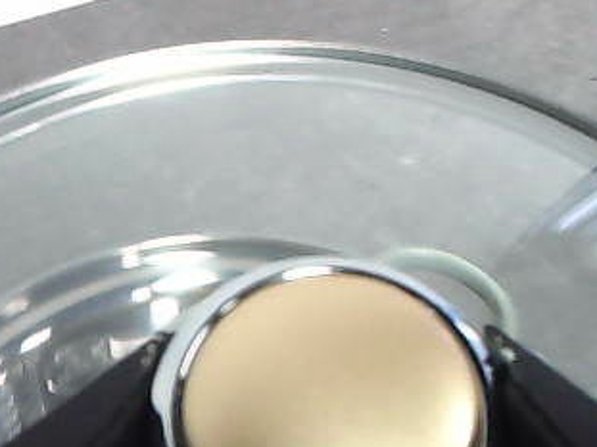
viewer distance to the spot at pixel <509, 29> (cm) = 73.1
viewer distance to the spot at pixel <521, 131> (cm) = 25.6
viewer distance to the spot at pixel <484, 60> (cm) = 69.8
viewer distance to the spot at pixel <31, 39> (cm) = 69.3
